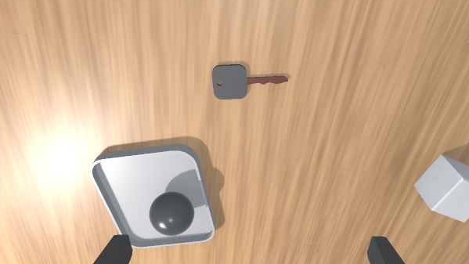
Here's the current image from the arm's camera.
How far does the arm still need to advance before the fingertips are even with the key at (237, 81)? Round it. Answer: Approximately 17 cm.
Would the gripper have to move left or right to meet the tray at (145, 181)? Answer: Left, I think.
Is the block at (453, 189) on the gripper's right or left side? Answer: For the block at (453, 189), it's right.
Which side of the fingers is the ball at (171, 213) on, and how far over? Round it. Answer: Something like 7 cm left.
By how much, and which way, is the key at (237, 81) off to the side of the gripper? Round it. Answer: I'd say 1 cm left.
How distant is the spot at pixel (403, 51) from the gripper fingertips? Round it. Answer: Looks like 21 cm.
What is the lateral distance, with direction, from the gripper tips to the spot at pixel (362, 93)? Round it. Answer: That's 9 cm right.
